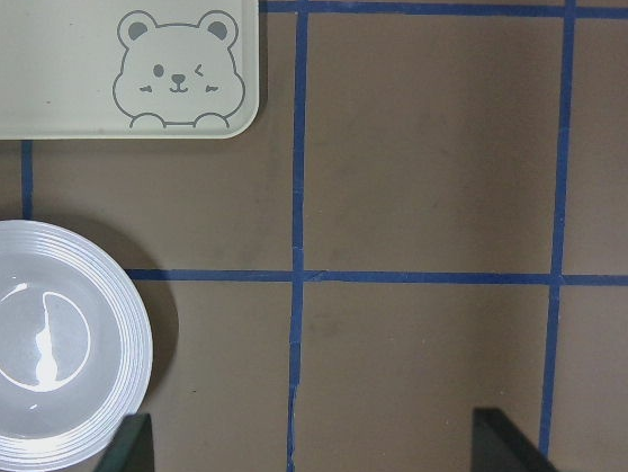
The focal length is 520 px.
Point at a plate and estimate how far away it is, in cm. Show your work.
Position in the image: (32, 339)
Edges: (29, 221), (29, 471)
Apparent size = 471 - 221 = 250 px
Physical size ≈ 22.6 cm
Depth = focal length · physical size / apparent size = 520 · 22.6 / 250 = 47.0 cm
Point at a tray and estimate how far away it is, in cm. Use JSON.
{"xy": [36, 50], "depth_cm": 45.8}
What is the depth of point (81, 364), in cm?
48.3
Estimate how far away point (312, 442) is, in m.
0.498
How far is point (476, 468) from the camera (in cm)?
14.3
